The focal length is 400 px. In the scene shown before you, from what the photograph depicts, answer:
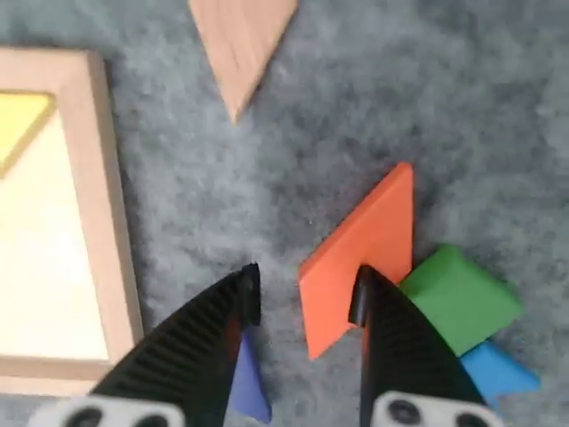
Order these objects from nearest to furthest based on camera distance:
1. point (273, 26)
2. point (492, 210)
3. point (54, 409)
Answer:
point (54, 409), point (273, 26), point (492, 210)

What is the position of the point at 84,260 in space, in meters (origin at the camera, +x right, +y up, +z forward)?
(-0.062, -0.016, 0.128)

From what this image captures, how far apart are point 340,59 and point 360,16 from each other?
0.010 meters

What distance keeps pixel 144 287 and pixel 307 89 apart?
0.085 m

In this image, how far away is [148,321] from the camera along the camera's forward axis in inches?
5.65

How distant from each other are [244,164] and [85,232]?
5.1 cm

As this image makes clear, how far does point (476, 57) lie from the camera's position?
0.097 m

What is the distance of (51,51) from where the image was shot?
95 mm

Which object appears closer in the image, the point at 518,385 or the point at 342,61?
the point at 342,61

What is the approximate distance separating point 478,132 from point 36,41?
11.5cm

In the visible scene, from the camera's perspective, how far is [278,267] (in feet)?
0.424

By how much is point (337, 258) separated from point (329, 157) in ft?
0.096

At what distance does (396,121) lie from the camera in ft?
0.345

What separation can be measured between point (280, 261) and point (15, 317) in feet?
0.314

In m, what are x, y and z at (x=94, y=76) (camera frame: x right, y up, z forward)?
(-0.046, 0.032, 0.100)

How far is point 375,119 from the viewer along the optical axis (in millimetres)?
106

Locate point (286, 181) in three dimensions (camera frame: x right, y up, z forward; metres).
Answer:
(0.002, 0.008, 0.115)

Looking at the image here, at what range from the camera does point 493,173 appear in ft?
0.360

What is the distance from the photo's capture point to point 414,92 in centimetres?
10.2

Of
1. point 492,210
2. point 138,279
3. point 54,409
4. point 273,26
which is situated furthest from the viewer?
point 138,279

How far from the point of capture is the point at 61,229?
0.124 m

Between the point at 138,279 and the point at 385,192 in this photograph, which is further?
the point at 138,279

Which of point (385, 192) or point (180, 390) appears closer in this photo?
point (180, 390)
